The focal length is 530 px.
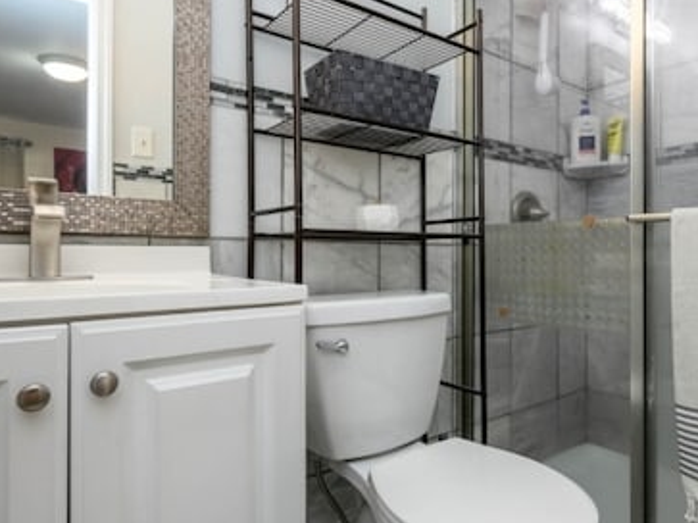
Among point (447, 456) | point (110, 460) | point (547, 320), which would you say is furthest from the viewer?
point (547, 320)

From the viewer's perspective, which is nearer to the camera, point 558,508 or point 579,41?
point 558,508

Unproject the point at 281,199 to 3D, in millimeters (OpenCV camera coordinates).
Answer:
(-165, -160, 1363)

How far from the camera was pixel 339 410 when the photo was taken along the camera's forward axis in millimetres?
1109

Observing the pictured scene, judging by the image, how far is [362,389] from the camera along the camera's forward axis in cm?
112

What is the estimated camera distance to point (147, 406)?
0.74 metres

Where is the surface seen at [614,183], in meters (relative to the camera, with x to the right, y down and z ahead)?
(0.72, -0.21, 1.35)

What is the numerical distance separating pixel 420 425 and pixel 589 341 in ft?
1.80

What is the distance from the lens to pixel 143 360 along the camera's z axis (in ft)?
2.43

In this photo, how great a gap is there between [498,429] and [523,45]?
1.25 meters

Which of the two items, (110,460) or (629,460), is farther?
(629,460)

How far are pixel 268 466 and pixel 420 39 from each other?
1195mm

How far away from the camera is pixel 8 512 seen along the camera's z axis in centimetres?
66

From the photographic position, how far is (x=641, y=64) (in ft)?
4.08

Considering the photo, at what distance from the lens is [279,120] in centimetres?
135

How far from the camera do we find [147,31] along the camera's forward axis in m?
1.19

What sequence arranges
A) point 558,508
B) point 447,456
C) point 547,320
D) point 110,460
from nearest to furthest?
point 110,460, point 558,508, point 447,456, point 547,320

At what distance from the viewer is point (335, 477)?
1402mm

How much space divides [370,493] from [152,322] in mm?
579

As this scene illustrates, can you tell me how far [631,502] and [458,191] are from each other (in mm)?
1006

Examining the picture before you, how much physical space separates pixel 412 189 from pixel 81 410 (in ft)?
3.80

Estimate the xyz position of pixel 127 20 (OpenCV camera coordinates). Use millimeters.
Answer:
(-468, -520, 1171)

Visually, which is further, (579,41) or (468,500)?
(579,41)
